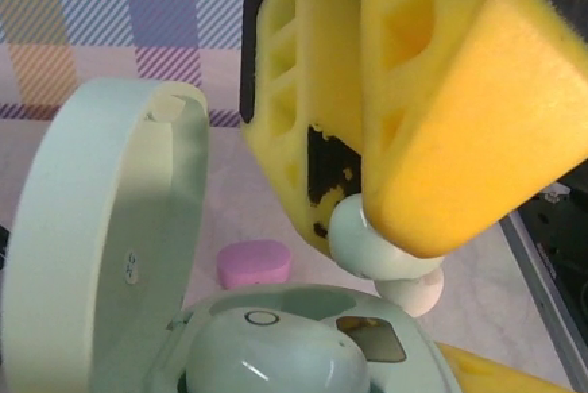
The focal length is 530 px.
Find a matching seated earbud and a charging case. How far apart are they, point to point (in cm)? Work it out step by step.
Matching seated earbud: at (289, 370), depth ≈ 5.5 cm
Charging case: at (96, 330), depth ≈ 4.9 cm
Gap in the image plane ≈ 1.9 cm
Depth gap = 5.5 - 4.9 = 0.6 cm
Total distance = √(gap in the image plane² + depth gap²) = √(1.9² + 0.6²) = 2.0 cm
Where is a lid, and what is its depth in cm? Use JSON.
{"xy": [103, 195], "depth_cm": 4.5}
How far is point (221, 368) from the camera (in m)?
0.056
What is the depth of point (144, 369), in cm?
6.3
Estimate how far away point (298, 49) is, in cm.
10.0
